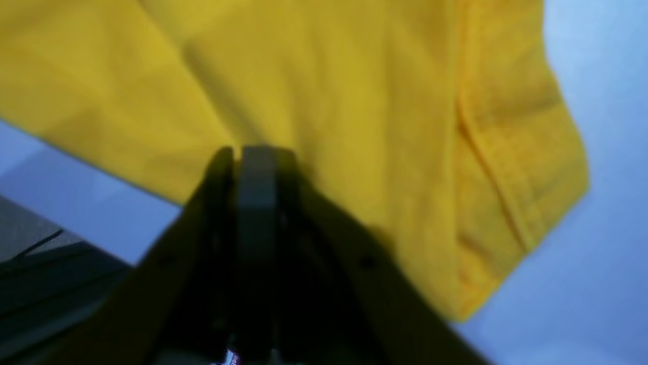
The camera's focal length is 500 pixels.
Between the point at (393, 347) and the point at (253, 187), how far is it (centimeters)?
Approximately 4 centimeters
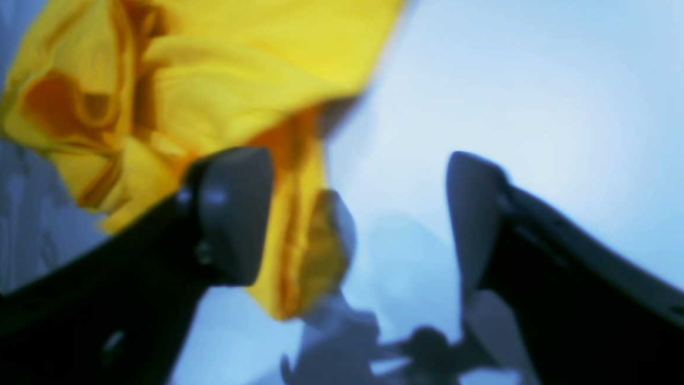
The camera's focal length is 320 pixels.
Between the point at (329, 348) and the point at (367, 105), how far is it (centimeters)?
Approximately 12 centimeters
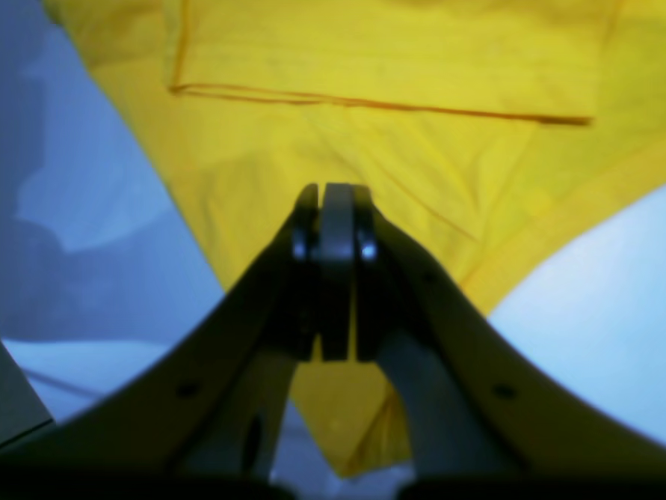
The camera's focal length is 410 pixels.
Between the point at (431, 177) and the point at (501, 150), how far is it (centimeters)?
Approximately 3 centimeters
